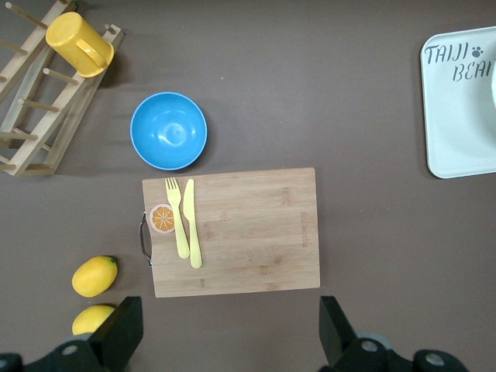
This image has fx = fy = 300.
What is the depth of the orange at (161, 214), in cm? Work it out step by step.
Physical size: about 5.5 cm
Opposite edges: (160, 204), (163, 232)
Size in the image = sqrt((163 - 160)^2 + (232 - 204)^2) = 28 px
Depth = focal length * physical size / size in the image = 300 * 5.5 / 28 = 58.9 cm
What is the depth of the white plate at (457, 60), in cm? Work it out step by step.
Physical size: about 26.5 cm
Opposite edges: (458, 32), (458, 176)
Size in the image = 176 - 32 = 144 px
Depth = focal length * physical size / size in the image = 300 * 26.5 / 144 = 55.2 cm
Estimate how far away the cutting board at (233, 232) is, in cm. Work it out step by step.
Physical size: about 32.0 cm
Opposite edges: (151, 237), (317, 227)
Size in the image = sqrt((317 - 151)^2 + (237 - 227)^2) = 166 px
Depth = focal length * physical size / size in the image = 300 * 32.0 / 166 = 57.8 cm
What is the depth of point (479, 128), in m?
0.564
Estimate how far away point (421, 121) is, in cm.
56.6
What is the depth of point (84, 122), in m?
0.571
